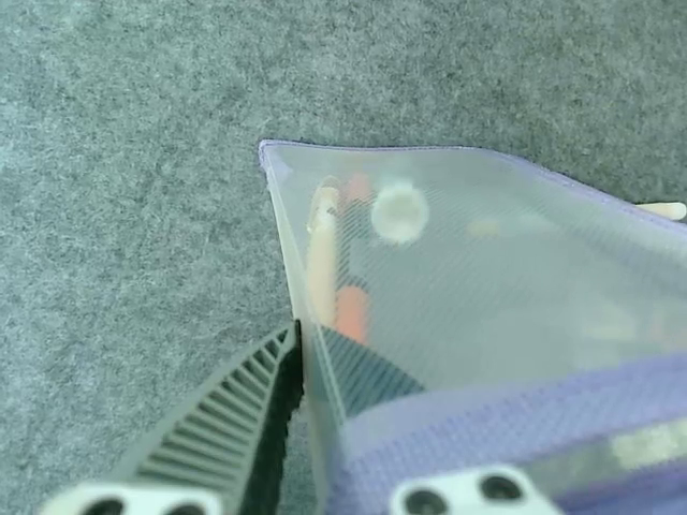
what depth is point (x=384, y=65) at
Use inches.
10.3
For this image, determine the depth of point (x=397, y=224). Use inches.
8.7
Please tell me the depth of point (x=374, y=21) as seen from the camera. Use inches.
10.2
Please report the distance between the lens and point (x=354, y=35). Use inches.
10.1
